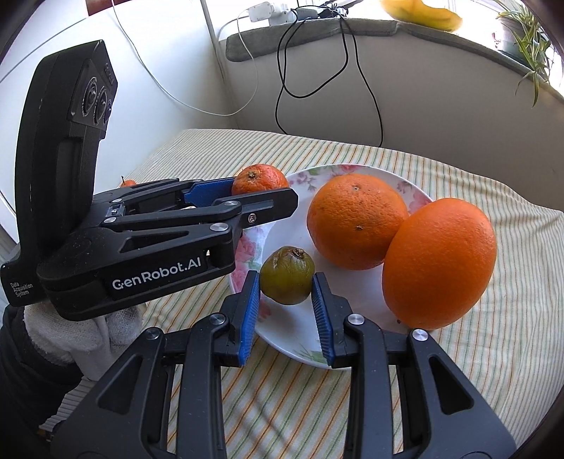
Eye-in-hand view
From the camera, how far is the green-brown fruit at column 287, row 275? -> 4.2 inches
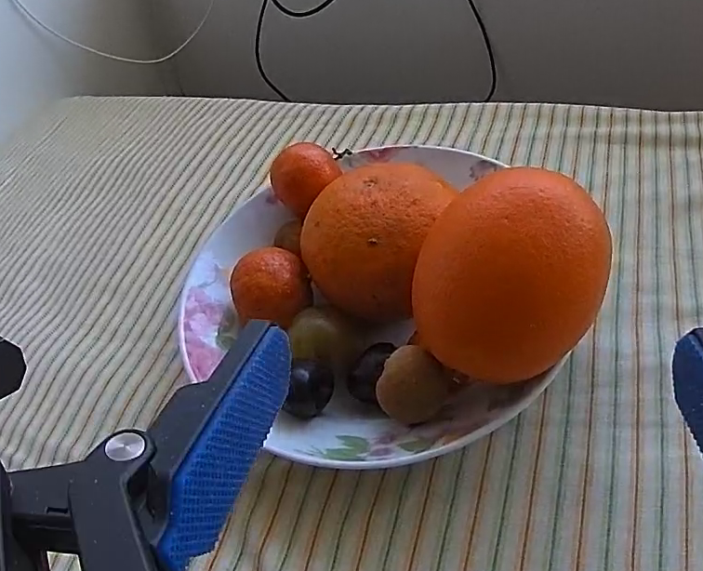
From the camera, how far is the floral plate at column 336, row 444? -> 7.8 inches
